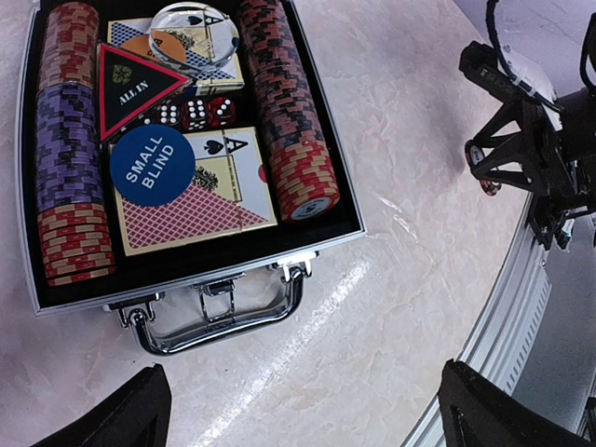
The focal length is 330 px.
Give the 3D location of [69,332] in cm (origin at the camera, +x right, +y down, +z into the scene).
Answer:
(-13.6, 6.4, 15.4)

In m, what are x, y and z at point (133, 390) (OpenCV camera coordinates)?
(-0.046, 0.046, 0.075)

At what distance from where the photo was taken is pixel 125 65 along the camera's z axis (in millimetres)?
156

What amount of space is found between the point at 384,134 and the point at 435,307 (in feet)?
0.537

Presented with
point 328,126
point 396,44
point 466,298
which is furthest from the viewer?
point 396,44

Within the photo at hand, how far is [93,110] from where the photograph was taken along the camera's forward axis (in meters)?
0.151

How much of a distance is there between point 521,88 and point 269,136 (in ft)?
0.613

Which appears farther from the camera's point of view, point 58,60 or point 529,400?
point 529,400

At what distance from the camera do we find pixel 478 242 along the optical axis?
0.318 m

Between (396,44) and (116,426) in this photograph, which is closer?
(116,426)

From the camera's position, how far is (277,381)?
0.668ft

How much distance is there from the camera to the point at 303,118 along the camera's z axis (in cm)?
19.6

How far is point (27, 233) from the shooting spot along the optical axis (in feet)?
0.420

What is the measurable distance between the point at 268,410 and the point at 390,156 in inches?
8.96

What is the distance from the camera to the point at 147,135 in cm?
16.8

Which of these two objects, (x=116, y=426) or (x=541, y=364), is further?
(x=541, y=364)

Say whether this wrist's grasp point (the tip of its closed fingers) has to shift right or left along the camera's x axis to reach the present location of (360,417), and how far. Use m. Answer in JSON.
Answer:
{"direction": "right", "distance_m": 0.047}

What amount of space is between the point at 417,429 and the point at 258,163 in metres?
0.262

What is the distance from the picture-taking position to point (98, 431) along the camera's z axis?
0.055 meters

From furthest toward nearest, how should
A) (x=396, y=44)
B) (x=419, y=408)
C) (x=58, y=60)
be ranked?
(x=396, y=44) > (x=419, y=408) > (x=58, y=60)

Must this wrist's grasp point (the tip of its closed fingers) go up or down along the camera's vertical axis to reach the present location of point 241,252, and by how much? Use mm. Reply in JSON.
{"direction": "up", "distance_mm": 35}

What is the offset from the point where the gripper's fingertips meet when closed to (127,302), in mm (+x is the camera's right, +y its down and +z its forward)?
(-89, -11, 54)

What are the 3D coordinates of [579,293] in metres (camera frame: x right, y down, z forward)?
(0.521, 0.129, 0.446)

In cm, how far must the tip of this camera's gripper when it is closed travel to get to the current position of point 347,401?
15.6

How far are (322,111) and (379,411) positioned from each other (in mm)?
235

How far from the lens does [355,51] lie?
0.959 ft

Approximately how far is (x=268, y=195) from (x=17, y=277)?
0.167 m
